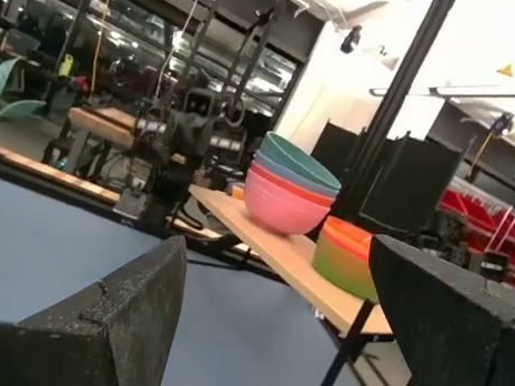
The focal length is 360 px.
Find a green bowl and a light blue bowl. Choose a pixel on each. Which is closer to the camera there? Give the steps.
Green bowl: at (343, 268), depth ≈ 44.5 cm
Light blue bowl: at (263, 160), depth ≈ 56.0 cm
Comparison: 44.5 < 56.0
Closer: green bowl
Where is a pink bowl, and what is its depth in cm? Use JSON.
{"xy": [285, 213], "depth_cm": 56.9}
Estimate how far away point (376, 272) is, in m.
0.101
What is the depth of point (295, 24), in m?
3.741
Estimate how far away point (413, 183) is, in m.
2.138
